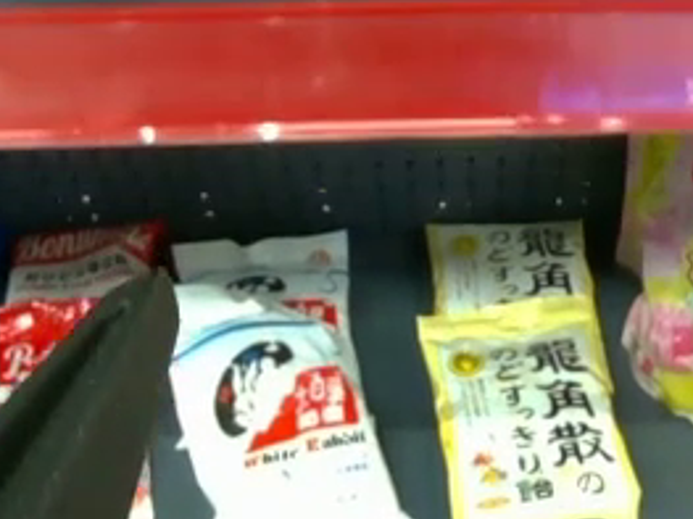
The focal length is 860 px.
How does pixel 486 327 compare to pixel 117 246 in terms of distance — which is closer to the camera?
pixel 486 327

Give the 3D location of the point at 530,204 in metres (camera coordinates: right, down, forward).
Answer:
(0.146, -0.043, 0.684)

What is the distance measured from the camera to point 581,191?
0.67 metres

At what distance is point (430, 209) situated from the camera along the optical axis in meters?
0.69

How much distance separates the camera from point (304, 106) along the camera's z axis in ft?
0.84

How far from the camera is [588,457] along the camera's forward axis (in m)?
0.54

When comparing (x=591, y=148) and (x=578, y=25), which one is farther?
(x=591, y=148)

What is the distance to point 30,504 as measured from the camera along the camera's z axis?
0.09 meters

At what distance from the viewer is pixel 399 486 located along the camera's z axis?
558 millimetres

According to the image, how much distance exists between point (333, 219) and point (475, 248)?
11.8 cm

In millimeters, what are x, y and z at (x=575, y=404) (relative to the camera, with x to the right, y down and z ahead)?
(153, 97, 565)

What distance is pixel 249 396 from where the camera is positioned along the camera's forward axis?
561mm

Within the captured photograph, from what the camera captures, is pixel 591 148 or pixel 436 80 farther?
pixel 591 148

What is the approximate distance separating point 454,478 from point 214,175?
294 mm

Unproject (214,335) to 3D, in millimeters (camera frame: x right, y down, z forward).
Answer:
(-84, 51, 575)

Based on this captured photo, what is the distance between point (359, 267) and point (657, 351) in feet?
0.79

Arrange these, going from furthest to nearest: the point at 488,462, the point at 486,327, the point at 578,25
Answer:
1. the point at 486,327
2. the point at 488,462
3. the point at 578,25

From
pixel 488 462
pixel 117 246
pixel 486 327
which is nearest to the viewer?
pixel 488 462

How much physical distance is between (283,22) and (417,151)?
1.359 ft

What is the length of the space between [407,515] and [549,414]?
0.11 meters

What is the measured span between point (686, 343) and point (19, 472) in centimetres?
51.5

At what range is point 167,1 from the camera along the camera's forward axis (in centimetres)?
25.2

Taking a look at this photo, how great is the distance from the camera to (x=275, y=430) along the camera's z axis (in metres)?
0.55
